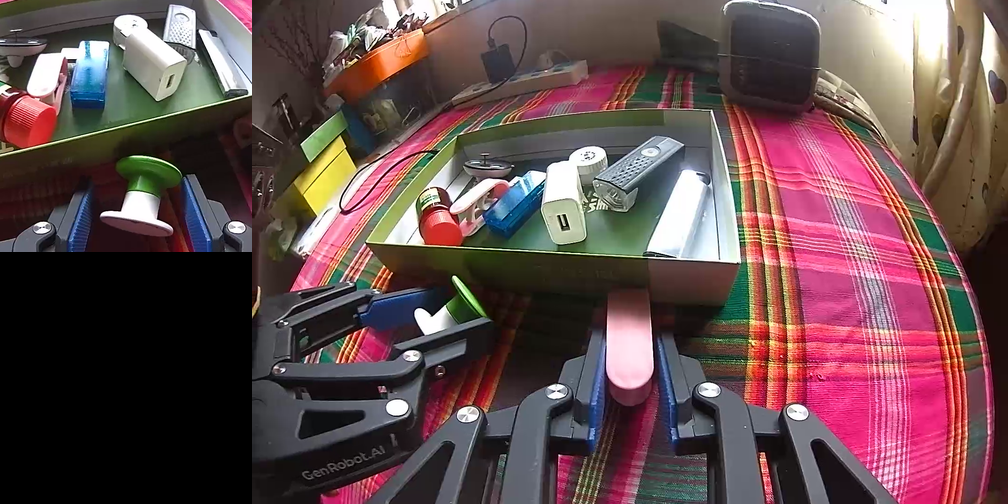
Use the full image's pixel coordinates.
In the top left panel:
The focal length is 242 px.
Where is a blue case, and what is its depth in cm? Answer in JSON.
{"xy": [90, 72], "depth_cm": 15.0}
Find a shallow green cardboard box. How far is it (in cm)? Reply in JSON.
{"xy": [43, 166], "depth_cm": 11.0}
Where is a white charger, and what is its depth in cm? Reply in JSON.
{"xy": [157, 64], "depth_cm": 14.4}
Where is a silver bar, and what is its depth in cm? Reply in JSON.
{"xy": [220, 60], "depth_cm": 18.9}
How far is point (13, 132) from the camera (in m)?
0.110
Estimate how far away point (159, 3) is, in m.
0.222
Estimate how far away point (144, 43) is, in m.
0.148
